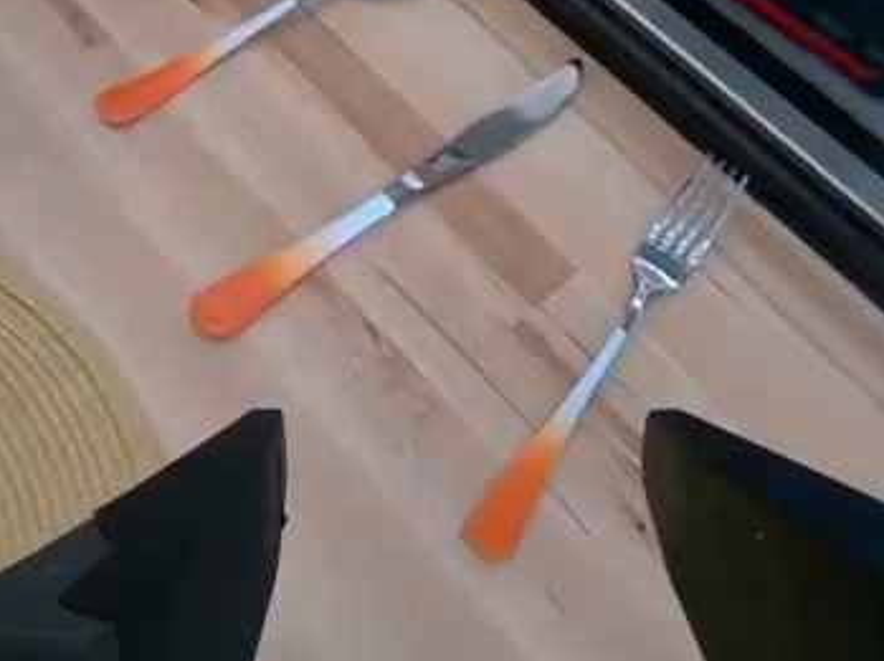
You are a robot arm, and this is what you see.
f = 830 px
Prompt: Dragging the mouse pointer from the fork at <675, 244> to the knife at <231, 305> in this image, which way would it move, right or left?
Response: Left

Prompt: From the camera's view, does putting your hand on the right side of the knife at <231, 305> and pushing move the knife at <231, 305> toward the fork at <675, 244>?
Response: No

